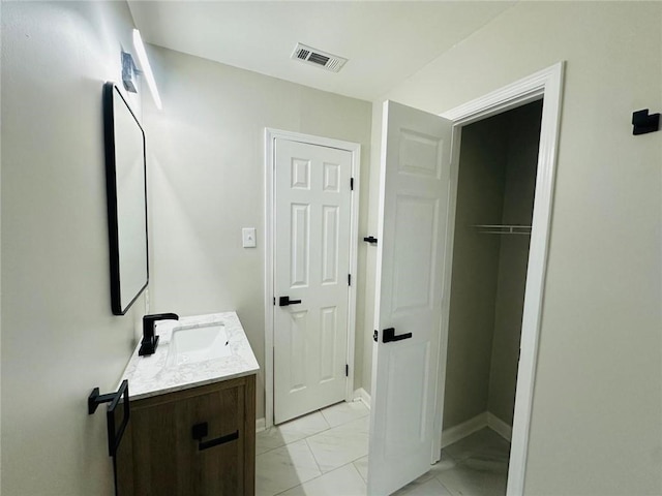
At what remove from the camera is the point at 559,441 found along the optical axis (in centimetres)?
111

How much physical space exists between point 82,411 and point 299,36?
6.13ft

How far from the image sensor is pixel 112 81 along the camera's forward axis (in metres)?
1.04

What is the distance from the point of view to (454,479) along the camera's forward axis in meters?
1.72

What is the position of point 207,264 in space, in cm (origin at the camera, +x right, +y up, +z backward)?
(-84, -11, -185)

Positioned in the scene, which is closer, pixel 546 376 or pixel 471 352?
pixel 546 376

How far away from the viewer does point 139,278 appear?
1.31 metres

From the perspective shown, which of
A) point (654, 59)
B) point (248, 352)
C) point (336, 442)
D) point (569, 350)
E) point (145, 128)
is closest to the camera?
point (654, 59)

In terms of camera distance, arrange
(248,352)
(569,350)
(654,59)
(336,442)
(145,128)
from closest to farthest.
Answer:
(654,59) < (569,350) < (248,352) < (145,128) < (336,442)

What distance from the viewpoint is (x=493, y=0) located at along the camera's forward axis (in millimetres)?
1227

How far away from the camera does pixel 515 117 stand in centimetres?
202

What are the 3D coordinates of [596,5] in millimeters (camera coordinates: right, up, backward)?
(960, 878, -979)

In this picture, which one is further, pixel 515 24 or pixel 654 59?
pixel 515 24

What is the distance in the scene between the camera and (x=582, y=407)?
1.04m

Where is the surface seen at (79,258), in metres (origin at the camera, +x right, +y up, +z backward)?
(-0.68, -0.03, -0.74)

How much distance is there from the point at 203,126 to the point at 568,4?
1.91 m

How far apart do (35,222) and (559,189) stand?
5.39ft

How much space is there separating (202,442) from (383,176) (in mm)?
1452

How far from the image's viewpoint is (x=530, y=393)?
3.93 ft

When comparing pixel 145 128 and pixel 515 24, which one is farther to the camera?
pixel 145 128

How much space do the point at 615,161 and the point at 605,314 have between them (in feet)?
1.79

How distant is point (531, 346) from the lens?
3.92 feet

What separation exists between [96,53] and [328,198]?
1497mm
